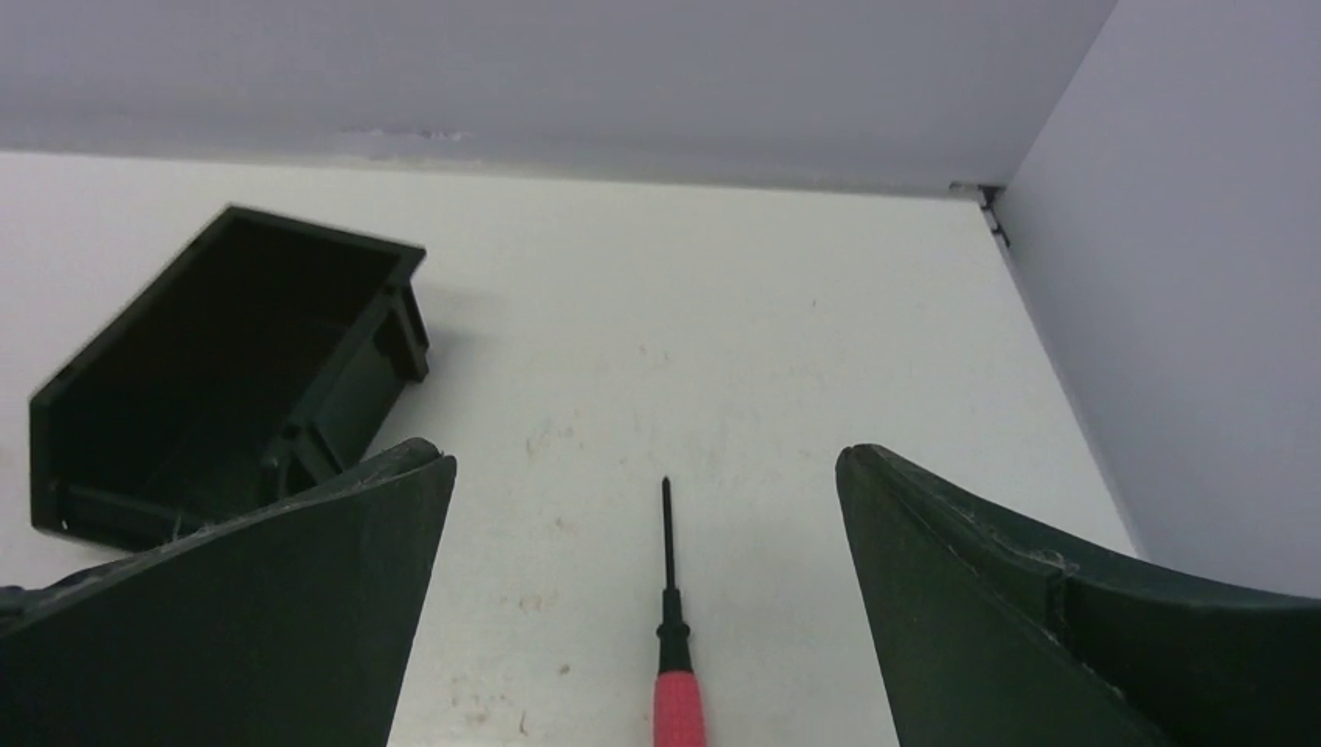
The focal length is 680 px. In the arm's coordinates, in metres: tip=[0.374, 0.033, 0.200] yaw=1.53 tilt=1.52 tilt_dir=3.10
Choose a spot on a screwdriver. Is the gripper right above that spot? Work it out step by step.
Screwdriver: at (676, 707)
Going straight down, the gripper lands at: (618, 680)
Offset right in the picture ≈ 0.026 m
Offset up in the picture ≈ -0.015 m
Picture right, in the arm's axes = (cos(yaw), sin(yaw)) = (cos(1.53), sin(1.53)) = (0.041, 0.999)
Picture up, in the arm's axes = (-sin(yaw), cos(yaw)) = (-0.999, 0.041)
Move = offset right * picture right + offset up * picture up = 0.026 * (0.041, 0.999) + (-0.015) * (-0.999, 0.041) = (0.016, 0.025) m
New position = tip + move = (0.374, 0.033) + (0.016, 0.025) = (0.390, 0.058) m
Length of the move = sqrt(0.016^2 + 0.025^2) = 0.030 m
Lined up (within 0.02 m)? 0.030 >= 0.02, so no
